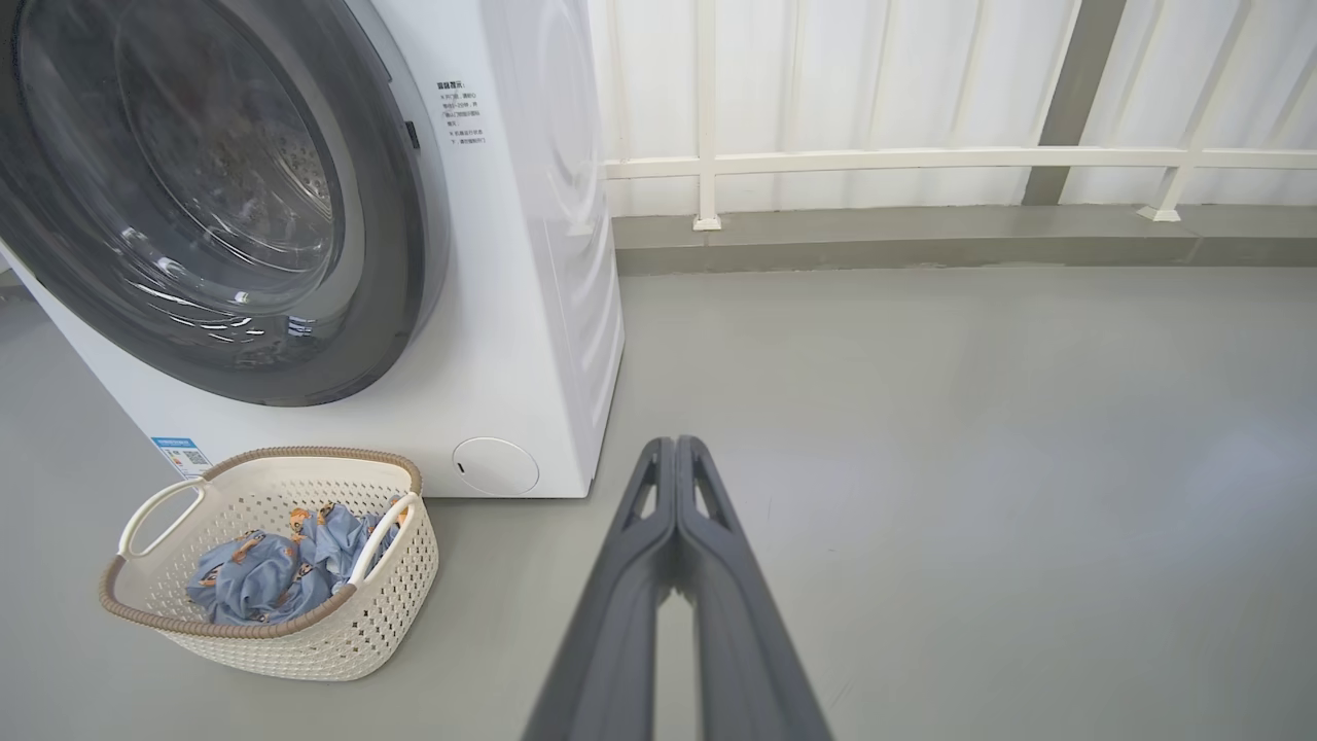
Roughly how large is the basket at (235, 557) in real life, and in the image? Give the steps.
Real span ≈ 30.9 cm
Opposite edges: (119, 550), (437, 571)
Span in the image = √((437 − 119)² + (571 − 550)²) = 319 px
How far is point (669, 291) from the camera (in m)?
1.189
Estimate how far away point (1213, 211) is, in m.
1.164
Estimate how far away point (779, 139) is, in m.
1.230
